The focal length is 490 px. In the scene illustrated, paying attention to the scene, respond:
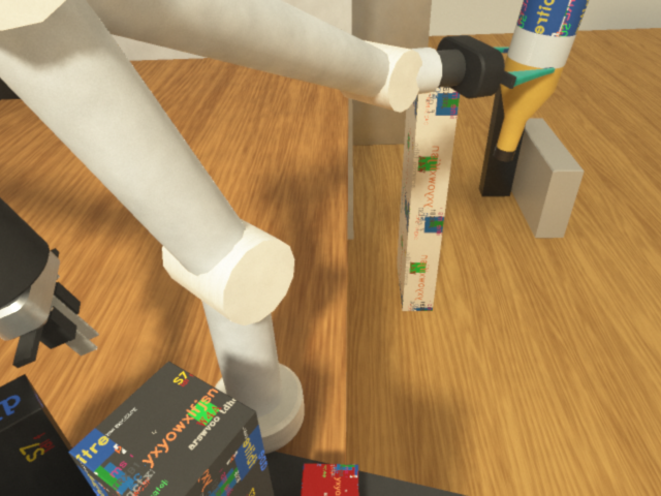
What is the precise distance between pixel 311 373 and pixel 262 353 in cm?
14.1

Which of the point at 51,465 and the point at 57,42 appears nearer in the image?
the point at 57,42

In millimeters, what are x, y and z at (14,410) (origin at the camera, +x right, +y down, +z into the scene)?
(-201, 104, 308)

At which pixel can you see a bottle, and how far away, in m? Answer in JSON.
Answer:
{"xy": [536, 51], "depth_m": 0.635}

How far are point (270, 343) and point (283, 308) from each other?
20.6cm

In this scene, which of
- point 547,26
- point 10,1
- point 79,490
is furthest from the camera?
point 547,26

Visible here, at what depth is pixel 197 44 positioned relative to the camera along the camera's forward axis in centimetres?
29.6

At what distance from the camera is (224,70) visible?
140.7cm

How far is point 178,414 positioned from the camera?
0.274 m

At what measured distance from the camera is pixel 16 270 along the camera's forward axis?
12.59 inches

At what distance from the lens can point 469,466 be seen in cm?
117.8

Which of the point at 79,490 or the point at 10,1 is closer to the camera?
the point at 10,1

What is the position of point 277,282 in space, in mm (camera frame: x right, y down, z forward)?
(-40, 26, 371)

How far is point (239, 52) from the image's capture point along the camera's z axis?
326 millimetres

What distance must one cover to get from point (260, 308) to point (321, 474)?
0.509 feet

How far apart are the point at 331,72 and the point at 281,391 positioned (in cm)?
29.8

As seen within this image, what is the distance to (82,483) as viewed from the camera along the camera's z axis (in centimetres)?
36.1

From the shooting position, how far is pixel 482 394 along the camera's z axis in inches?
52.67
